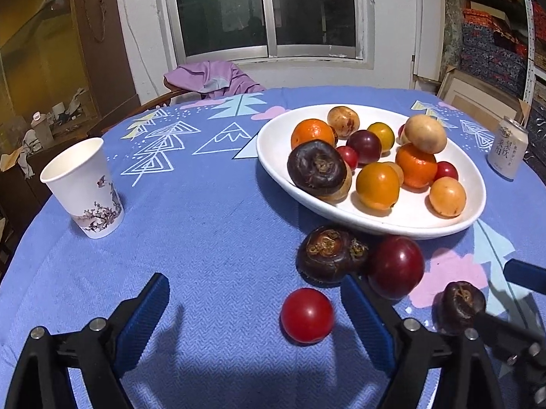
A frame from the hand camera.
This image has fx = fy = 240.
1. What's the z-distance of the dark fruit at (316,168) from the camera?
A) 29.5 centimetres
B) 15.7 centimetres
B
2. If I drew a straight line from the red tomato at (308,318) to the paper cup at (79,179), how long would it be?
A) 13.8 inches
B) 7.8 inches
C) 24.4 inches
B
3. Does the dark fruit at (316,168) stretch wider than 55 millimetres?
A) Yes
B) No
B
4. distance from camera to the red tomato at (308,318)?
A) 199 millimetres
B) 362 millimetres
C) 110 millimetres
C
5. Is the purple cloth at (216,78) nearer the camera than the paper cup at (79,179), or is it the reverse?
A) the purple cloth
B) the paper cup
B
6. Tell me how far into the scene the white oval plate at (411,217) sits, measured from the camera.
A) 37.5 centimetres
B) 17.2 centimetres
B
